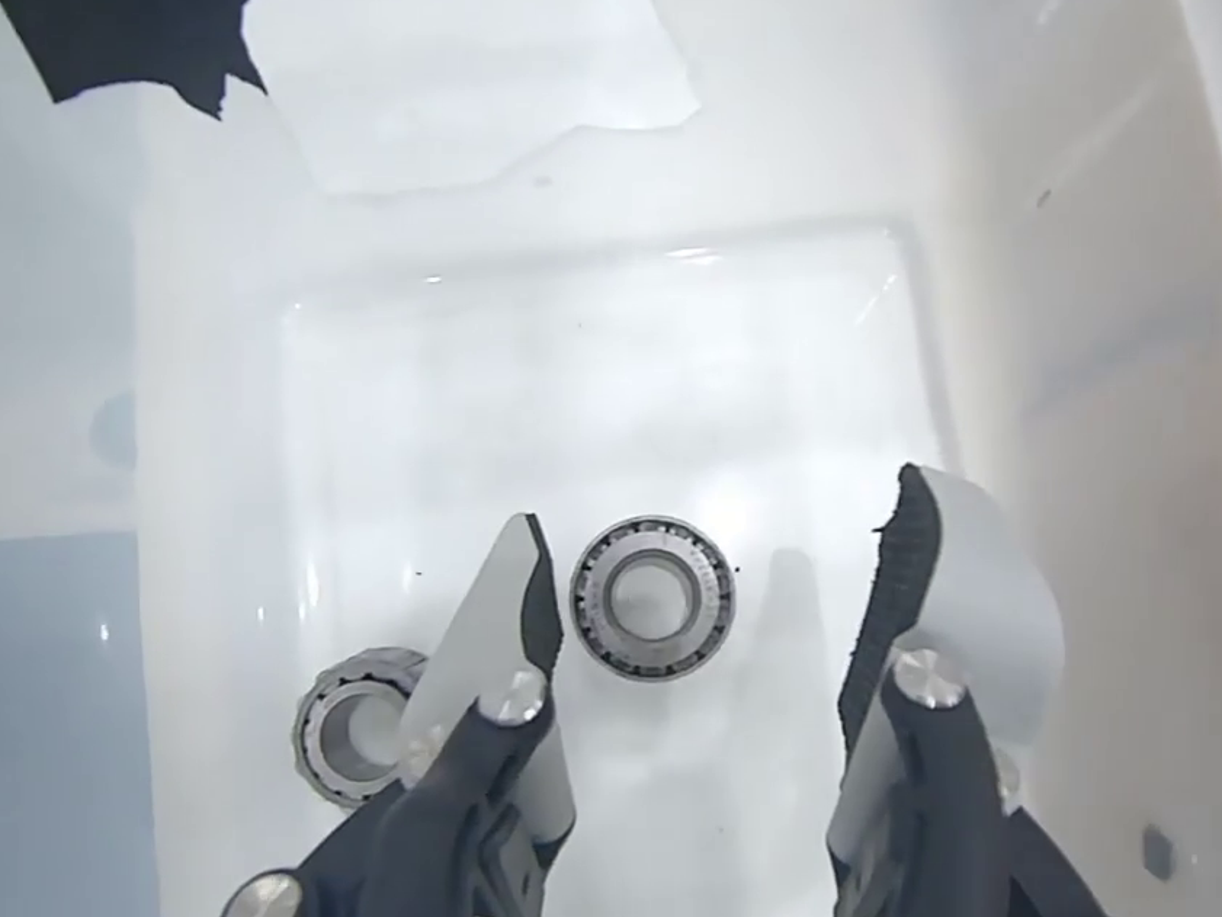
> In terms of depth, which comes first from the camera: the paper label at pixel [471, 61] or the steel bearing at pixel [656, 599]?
The paper label.
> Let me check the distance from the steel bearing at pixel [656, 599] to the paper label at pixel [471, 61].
Around 115 mm.
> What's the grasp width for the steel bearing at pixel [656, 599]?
Around 39 mm.
